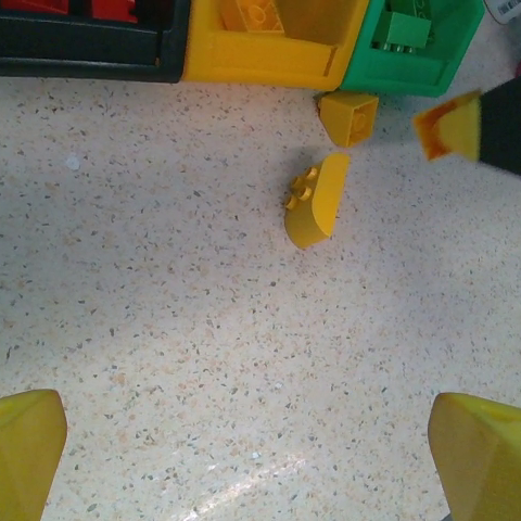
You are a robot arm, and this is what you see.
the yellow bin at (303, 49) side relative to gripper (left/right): right
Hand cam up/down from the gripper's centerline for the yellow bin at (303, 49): up
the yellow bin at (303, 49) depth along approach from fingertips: 24 cm
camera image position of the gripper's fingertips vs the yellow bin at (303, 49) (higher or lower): lower
